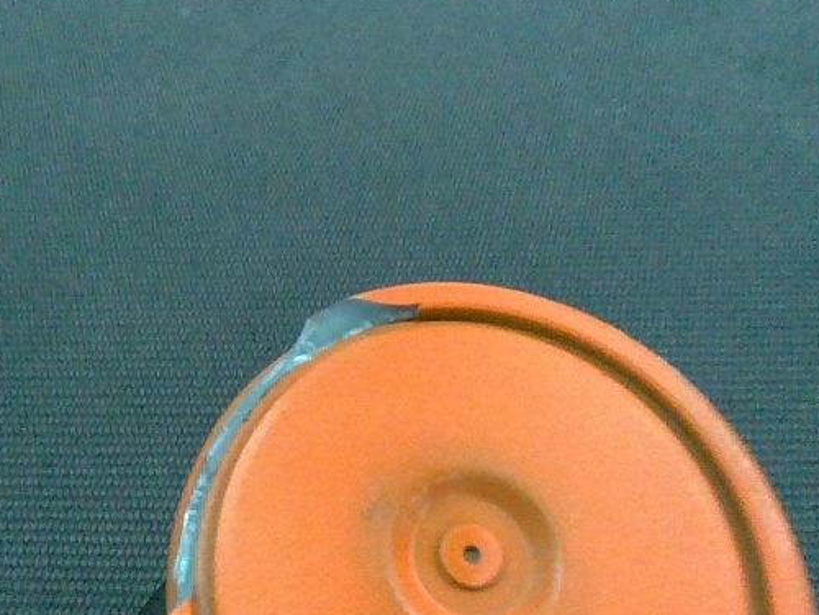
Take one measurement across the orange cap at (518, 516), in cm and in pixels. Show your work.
Real size ≈ 5.7 cm
Edge pixels: (179, 516), (783, 516)
Size in pixels = 783 − 179 = 604 px
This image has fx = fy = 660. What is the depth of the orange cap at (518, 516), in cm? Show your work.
Distance = focal length × real size / size in pixels = 660 × 5.7 / 604 = 6.2 cm
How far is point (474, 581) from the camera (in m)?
0.060
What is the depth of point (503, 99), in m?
0.205
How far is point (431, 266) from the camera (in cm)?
16.9
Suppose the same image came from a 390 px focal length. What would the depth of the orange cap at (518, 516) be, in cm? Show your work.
Distance = focal length × real size / size in pixels = 390 × 5.7 / 604 = 3.7 cm
